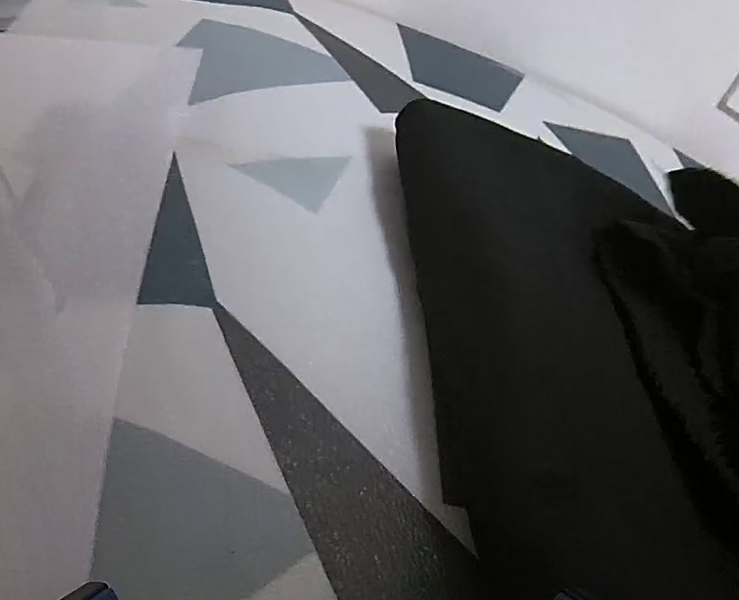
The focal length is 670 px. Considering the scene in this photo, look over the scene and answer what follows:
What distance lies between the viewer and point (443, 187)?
27.2 centimetres

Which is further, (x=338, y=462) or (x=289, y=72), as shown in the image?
(x=289, y=72)

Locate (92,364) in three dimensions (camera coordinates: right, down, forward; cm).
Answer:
(-8.1, 1.7, 18.7)

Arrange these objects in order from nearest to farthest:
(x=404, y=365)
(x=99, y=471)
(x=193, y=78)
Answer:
(x=99, y=471), (x=404, y=365), (x=193, y=78)

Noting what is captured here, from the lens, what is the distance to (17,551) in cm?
13.8

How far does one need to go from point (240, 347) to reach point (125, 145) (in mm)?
120

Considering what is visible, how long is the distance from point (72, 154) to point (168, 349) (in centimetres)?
11.2

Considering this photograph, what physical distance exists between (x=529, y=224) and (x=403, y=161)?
0.07m

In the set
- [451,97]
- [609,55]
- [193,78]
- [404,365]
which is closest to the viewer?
[404,365]

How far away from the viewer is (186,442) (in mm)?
180

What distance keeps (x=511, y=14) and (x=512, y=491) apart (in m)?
0.43

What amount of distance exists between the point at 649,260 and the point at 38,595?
9.54 inches

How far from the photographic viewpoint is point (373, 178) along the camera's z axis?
31.2cm

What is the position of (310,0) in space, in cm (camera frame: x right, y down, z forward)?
(-4.0, -22.6, 46.8)

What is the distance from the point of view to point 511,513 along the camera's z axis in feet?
0.58

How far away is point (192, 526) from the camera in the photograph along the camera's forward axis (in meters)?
0.16

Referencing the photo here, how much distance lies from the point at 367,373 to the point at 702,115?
48.7 cm

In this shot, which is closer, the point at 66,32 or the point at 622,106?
the point at 66,32

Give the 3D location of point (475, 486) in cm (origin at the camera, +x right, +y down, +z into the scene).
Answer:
(3.1, 5.4, 19.0)

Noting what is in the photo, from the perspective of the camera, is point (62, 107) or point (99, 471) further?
point (62, 107)

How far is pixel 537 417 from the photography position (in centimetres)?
19.8

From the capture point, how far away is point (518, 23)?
19.82 inches

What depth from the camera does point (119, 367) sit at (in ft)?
0.62
